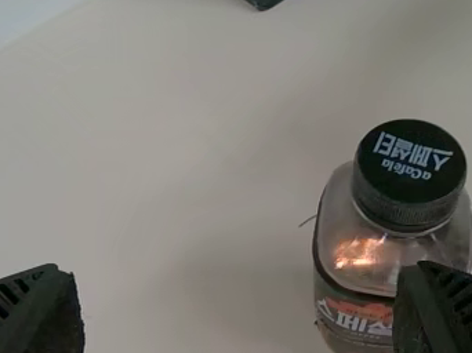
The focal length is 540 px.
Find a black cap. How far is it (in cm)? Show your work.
Position in the image: (409, 166)
Endpoints: (392, 229), (423, 122)
Apparent size = √((423 - 392)² + (229 - 122)²) = 111 px
Physical size ≈ 4.1 cm
Depth = focal length × physical size / apparent size = 540 × 4.1 / 111 = 19.9 cm
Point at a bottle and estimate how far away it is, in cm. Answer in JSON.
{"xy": [394, 204], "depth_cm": 18.4}
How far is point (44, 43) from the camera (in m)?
0.475
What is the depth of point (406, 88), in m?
0.423
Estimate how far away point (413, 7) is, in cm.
46.8
